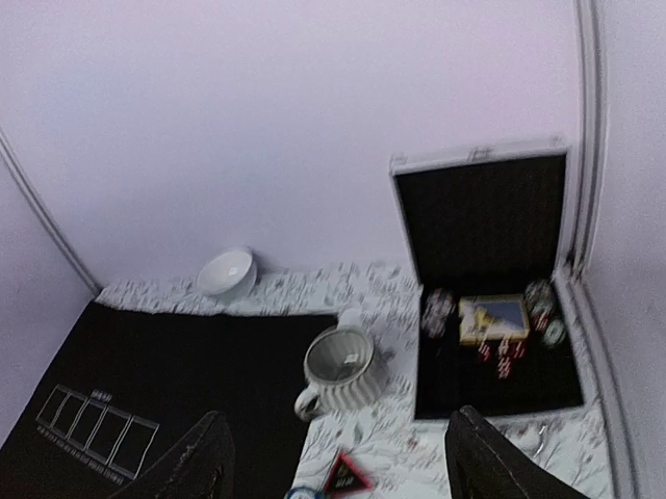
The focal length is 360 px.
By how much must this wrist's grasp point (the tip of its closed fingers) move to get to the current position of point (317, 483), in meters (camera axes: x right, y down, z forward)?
(-0.021, 0.224, 0.257)

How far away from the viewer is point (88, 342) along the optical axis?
679 millimetres

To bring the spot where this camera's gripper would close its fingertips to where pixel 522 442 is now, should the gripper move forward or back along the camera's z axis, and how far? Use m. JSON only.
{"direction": "forward", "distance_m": 0.217}

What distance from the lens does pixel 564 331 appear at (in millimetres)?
397

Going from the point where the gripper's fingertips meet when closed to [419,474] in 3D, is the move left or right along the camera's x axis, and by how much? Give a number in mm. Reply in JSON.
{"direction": "right", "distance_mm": 93}

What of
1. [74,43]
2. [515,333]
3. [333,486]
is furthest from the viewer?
[74,43]

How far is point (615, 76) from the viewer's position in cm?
29.1

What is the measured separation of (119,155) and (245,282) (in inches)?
13.96

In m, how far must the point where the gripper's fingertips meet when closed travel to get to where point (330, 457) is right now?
0.35

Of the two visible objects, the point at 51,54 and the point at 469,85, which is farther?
the point at 51,54

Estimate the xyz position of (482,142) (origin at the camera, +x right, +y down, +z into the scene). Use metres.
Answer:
(0.204, -0.144, 0.449)

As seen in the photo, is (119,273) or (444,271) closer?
(444,271)

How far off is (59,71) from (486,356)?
875mm

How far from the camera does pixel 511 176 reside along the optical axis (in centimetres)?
34.6

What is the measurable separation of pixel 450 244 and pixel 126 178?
1.991 feet

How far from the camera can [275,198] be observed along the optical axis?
578 millimetres

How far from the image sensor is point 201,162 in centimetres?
56.4

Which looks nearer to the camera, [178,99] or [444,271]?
[444,271]

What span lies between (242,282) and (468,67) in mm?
494

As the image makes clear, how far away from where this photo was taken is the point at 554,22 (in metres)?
0.32

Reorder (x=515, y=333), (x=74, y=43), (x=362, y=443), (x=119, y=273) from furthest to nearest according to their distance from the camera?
(x=119, y=273)
(x=74, y=43)
(x=515, y=333)
(x=362, y=443)

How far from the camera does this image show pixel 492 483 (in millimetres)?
59

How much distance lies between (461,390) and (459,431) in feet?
1.17

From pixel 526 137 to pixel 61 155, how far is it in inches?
35.33

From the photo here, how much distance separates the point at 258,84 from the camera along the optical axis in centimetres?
46.2

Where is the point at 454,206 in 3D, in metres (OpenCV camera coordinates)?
(0.136, -0.047, 0.387)

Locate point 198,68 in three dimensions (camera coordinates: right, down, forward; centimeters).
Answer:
(-20.5, -26.8, 45.8)
